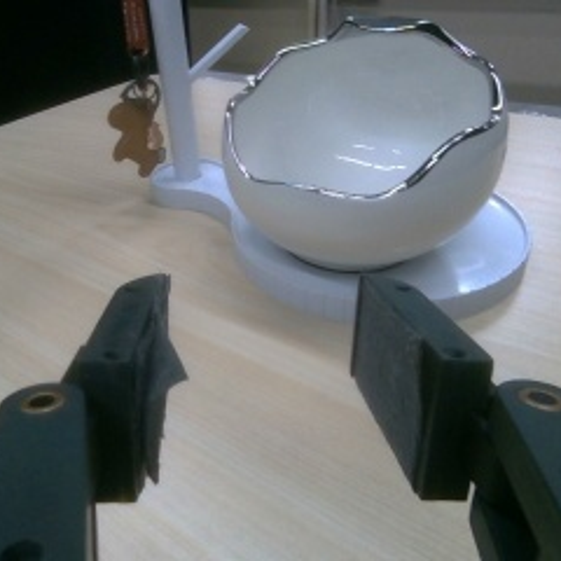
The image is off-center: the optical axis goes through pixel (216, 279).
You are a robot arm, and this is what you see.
Give the position of the keychain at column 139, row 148 in the camera frame (x right, y down, z forward), in millimetres. [-58, -98, 379]
